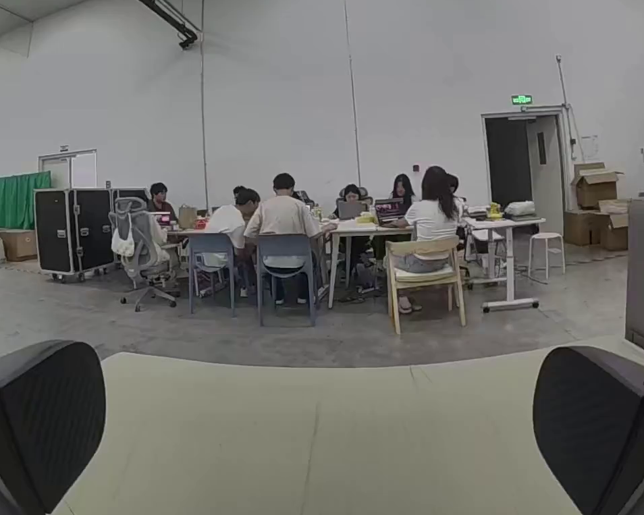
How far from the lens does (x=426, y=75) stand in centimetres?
549.5

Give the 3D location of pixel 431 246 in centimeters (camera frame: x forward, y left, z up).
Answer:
(273.5, -78.9, 6.0)

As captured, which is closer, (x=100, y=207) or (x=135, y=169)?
(x=100, y=207)

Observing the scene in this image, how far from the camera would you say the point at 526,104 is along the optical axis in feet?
17.651

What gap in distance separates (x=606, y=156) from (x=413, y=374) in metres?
6.504

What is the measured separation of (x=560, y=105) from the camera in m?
5.295

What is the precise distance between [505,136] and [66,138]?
335.97 inches

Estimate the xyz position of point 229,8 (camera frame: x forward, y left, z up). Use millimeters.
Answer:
(5613, 1690, 4304)

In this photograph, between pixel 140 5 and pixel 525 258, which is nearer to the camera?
pixel 525 258

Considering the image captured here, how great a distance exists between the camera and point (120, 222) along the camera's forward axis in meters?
3.467

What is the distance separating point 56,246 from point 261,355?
371.4cm

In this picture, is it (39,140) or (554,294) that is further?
(39,140)

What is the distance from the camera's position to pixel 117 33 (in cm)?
590.0

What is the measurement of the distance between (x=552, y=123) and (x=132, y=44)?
7915 mm

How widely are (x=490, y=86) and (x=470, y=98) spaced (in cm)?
42.6

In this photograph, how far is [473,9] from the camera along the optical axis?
203.05 inches

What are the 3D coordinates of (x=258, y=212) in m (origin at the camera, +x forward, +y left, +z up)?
(3.289, 0.548, 0.383)

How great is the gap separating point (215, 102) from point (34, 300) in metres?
4.234

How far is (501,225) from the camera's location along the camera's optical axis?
2.889 m

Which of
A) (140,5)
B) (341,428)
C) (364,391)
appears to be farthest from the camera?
(140,5)

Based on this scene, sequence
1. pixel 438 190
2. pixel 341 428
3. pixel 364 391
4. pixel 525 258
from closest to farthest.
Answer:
pixel 341 428 < pixel 364 391 < pixel 438 190 < pixel 525 258

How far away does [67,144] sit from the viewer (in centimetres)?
642.8

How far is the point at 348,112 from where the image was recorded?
18.849 ft
